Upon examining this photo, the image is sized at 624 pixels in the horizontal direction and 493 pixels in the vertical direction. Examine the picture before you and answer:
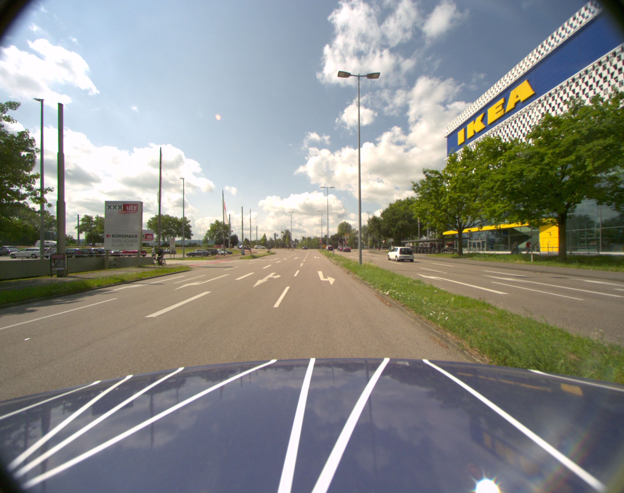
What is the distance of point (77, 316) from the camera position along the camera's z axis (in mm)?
6004

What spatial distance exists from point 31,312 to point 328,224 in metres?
36.2

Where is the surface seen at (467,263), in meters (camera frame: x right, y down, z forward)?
(14.33, 1.39, 20.35)

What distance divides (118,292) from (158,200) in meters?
14.7

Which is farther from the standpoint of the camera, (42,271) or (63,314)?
(42,271)

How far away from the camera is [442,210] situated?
29110 millimetres

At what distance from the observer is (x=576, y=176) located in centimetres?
1431

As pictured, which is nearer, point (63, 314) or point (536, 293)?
point (63, 314)

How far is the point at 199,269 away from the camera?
1886 centimetres

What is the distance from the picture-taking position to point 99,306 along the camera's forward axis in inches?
279

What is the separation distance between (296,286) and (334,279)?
2.48 metres

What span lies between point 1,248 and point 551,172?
99.6ft

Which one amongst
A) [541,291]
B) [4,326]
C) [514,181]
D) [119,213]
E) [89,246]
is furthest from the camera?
[89,246]

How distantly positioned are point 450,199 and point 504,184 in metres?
8.95

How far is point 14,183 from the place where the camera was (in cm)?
1023

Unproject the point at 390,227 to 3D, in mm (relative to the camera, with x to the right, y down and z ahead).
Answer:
(20169, -5685, 56879)

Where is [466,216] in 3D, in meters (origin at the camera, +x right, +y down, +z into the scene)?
(17.55, -3.75, 25.12)

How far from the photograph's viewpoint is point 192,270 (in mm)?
17688

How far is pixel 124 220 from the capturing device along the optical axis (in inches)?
737

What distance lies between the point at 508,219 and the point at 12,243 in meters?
33.7

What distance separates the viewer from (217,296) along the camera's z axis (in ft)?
25.7

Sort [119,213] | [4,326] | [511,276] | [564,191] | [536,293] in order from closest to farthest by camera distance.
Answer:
[4,326]
[536,293]
[511,276]
[564,191]
[119,213]

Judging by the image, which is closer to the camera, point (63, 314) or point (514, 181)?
point (63, 314)
